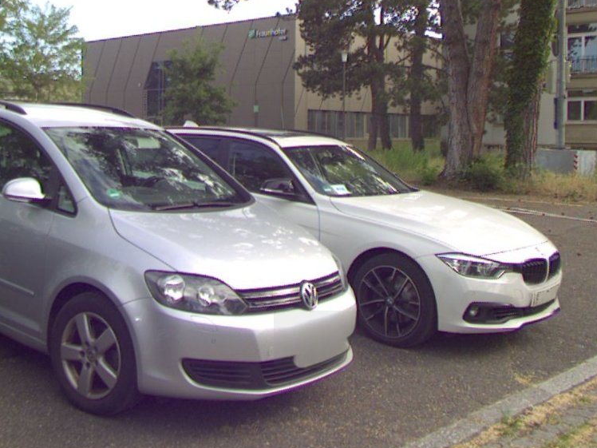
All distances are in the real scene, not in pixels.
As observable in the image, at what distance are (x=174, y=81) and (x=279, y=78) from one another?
13048 mm

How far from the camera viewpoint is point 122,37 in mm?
71257

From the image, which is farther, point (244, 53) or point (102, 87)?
point (102, 87)

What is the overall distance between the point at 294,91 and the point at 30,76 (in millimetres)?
23185

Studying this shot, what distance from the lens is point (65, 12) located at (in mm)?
40541

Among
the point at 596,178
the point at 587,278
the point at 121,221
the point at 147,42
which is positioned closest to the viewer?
the point at 121,221

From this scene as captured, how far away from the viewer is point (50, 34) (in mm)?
42052

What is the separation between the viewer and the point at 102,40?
73155 mm

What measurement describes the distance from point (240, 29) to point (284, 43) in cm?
484

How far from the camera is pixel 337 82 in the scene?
44.4 m

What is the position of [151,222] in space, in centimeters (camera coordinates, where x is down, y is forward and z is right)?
(0, 419, -79)

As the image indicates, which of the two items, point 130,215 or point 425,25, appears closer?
point 130,215

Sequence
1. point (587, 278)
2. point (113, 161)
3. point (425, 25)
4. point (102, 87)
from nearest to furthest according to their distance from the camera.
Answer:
1. point (113, 161)
2. point (587, 278)
3. point (425, 25)
4. point (102, 87)

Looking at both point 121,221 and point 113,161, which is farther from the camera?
point 113,161

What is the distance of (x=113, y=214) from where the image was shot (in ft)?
14.0

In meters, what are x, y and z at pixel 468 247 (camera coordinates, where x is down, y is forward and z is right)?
(0.14, 5.82, 1.13)

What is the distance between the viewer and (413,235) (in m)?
5.92

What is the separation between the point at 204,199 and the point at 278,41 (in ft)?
184

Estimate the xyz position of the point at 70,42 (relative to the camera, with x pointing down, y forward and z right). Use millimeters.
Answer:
(-9572, 41837, -12583)

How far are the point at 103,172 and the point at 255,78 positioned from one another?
185ft

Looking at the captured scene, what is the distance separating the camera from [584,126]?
46.6 metres

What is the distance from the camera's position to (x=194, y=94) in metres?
46.0

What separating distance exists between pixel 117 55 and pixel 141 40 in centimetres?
384
